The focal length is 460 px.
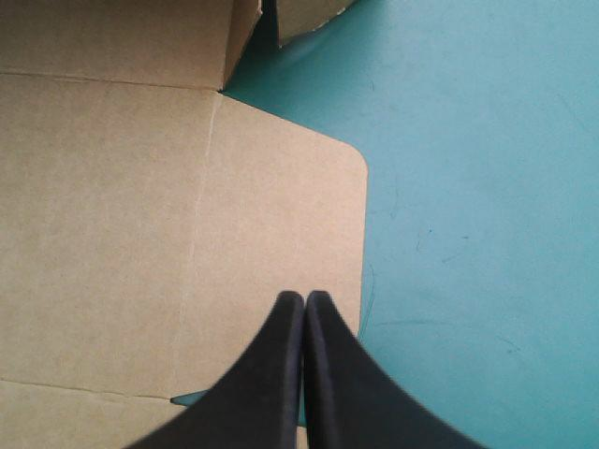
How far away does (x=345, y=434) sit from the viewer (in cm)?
6.2

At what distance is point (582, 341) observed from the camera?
249 millimetres

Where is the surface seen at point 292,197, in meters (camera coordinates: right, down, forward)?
(-0.003, -0.003, 0.269)

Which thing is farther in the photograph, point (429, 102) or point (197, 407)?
point (429, 102)

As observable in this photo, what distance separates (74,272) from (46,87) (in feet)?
0.391

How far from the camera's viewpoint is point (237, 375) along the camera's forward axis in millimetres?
79

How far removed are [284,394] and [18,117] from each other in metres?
0.283

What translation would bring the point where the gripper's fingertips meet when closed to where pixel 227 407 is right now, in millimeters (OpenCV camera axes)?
(-12, -2, -53)

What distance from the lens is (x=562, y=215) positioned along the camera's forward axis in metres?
0.266

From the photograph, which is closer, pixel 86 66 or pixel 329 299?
pixel 329 299

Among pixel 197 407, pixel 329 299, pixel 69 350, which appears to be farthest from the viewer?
pixel 69 350

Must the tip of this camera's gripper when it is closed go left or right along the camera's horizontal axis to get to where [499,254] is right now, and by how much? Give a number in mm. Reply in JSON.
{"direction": "right", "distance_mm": 112}

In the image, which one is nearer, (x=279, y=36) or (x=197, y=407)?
(x=197, y=407)

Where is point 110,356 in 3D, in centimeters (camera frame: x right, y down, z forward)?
(-9.9, 8.2, 24.7)

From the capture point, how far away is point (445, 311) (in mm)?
257

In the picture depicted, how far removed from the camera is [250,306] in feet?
0.825

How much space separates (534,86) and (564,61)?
27mm

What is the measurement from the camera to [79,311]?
25.4 centimetres

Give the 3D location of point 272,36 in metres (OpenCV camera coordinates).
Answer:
(-0.016, -0.108, 0.301)

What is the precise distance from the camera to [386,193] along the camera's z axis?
27.2cm

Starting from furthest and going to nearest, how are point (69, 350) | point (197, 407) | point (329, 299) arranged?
point (69, 350) → point (329, 299) → point (197, 407)

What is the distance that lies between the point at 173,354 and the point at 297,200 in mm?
107

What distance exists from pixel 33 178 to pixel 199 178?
0.098 meters

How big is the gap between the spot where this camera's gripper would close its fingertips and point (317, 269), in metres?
0.135

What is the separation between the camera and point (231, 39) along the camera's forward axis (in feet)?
0.938

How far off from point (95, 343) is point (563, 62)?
32.1 cm

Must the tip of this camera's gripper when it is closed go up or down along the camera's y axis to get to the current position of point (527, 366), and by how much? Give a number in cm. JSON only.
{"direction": "down", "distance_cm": 5.5}
